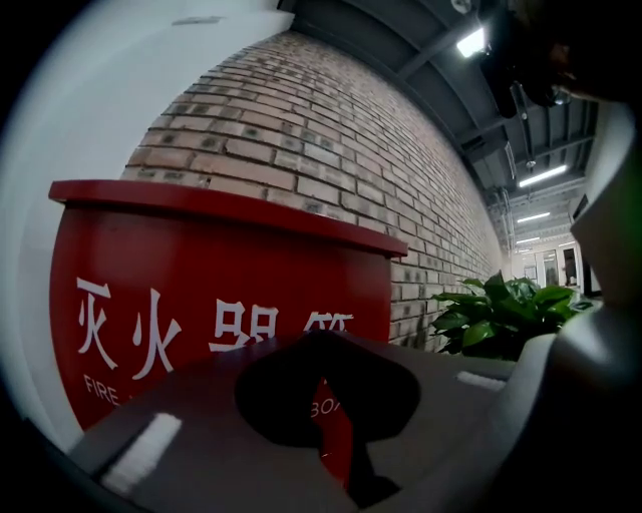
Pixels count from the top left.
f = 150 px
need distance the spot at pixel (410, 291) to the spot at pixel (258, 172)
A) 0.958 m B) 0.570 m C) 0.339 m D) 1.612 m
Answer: B
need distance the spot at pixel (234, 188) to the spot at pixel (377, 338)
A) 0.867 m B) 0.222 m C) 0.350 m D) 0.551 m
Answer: C
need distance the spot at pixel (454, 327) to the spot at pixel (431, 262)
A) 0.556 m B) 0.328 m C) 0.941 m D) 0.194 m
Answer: B
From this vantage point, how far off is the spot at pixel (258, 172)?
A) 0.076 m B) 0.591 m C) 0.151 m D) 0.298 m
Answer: D
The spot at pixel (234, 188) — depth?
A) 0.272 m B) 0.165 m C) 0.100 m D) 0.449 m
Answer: A
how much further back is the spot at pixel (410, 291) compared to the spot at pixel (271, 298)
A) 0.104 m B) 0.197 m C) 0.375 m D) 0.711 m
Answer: C
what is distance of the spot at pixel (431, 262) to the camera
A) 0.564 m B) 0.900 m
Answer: A
